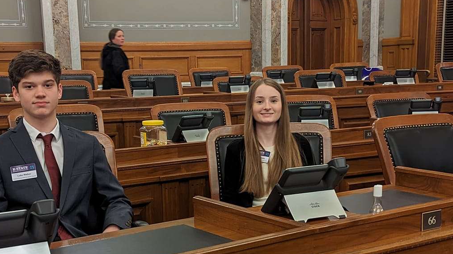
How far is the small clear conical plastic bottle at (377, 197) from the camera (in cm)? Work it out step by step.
Edges: (377, 184), (377, 213)
Physical size ≈ 8.5 cm
Size in the image = 213 − 184 = 29 px
Focal length ≈ 620 px
Depth = focal length × physical size / size in the image = 620 × 8.5 / 29 = 181.7 cm
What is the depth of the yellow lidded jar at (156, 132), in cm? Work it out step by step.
Edges: (140, 133), (167, 133)
Physical size ≈ 14.8 cm
Size in the image = 167 − 140 = 27 px
Depth = focal length × physical size / size in the image = 620 × 14.8 / 27 = 339.9 cm
